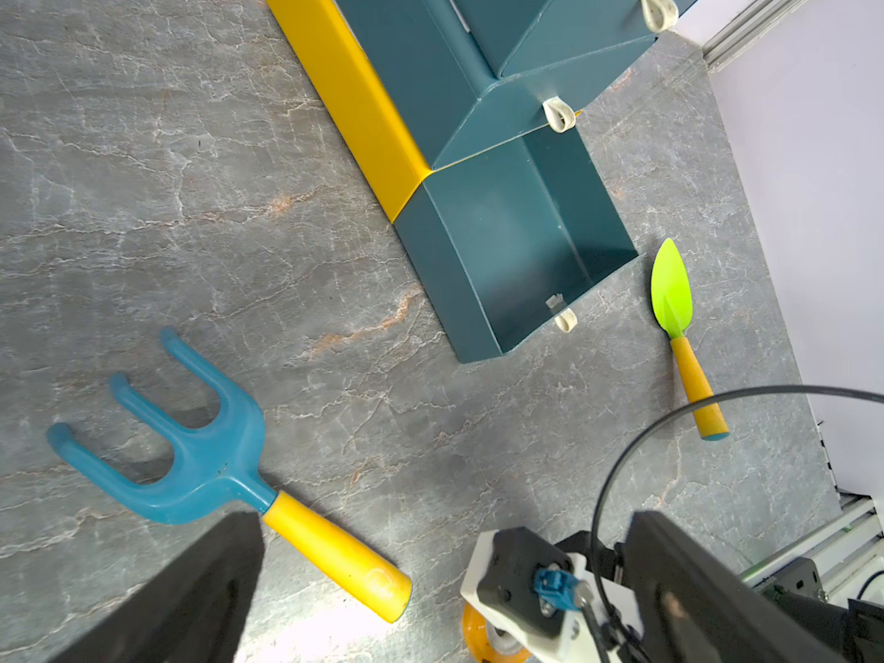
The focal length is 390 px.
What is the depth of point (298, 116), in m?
0.306
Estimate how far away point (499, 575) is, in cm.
17.6
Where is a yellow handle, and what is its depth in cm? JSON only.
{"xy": [353, 565], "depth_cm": 23.0}
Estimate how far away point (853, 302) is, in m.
0.565
